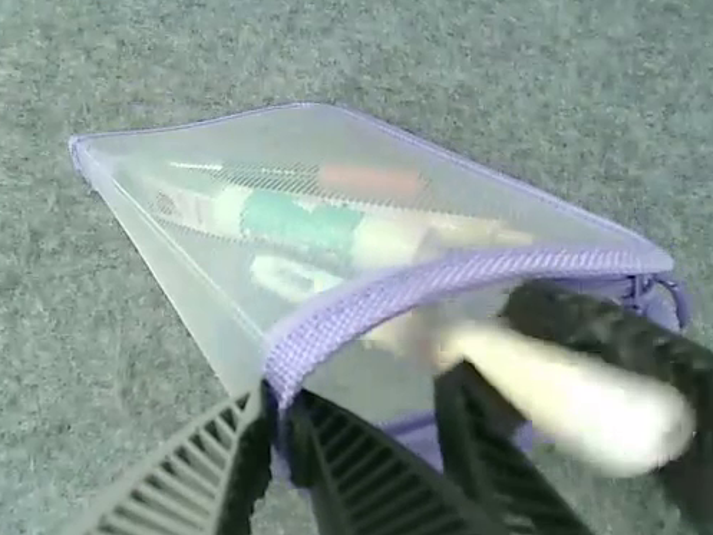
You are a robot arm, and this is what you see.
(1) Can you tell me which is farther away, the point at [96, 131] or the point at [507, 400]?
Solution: point at [96, 131]
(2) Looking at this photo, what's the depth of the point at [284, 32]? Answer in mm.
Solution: 331
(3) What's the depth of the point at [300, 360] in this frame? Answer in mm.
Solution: 125
